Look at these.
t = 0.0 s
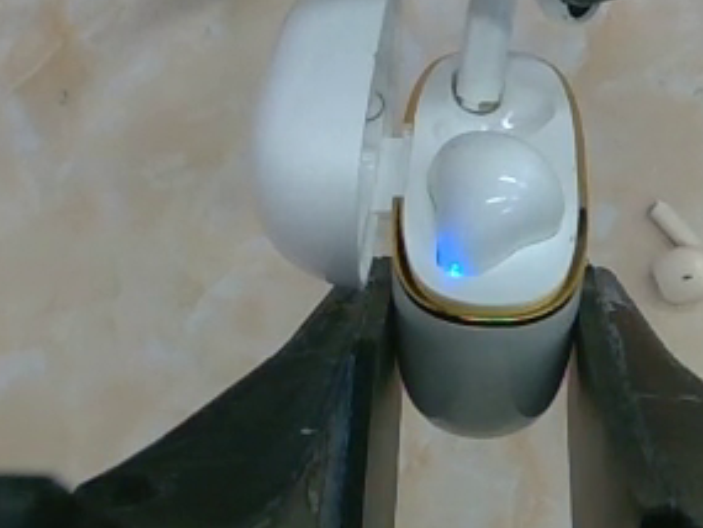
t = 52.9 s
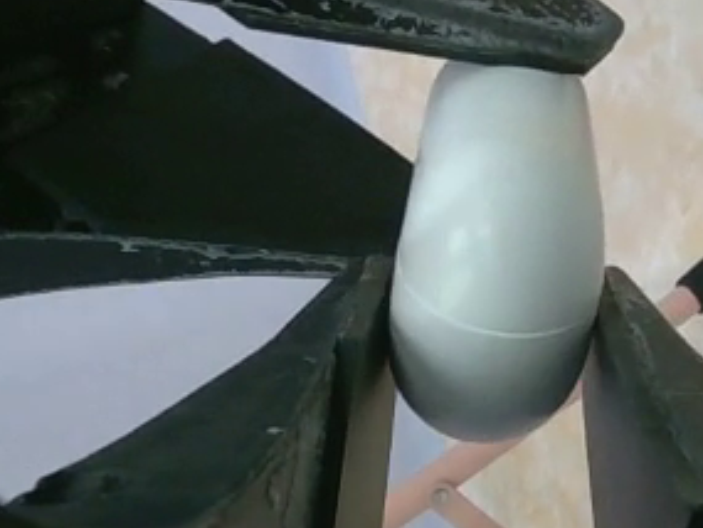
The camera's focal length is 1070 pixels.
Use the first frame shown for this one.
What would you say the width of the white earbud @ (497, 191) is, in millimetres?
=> roughly 15 millimetres
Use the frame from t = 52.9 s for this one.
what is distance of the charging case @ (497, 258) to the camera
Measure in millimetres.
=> roughly 114 millimetres
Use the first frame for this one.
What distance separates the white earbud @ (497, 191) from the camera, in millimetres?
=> roughly 118 millimetres
